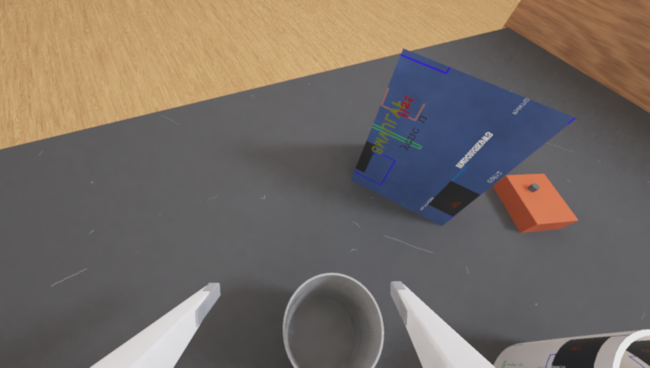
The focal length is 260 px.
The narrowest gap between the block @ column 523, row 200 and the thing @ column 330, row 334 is 216 mm.
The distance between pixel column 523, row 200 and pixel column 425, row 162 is 146 mm.
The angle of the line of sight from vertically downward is 35°.
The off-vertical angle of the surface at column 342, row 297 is 3°.
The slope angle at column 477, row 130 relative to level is 90°.
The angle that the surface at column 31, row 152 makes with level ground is 0°.
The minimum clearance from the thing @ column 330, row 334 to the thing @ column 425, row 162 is 120 mm.
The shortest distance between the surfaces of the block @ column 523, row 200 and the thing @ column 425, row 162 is 53 mm.
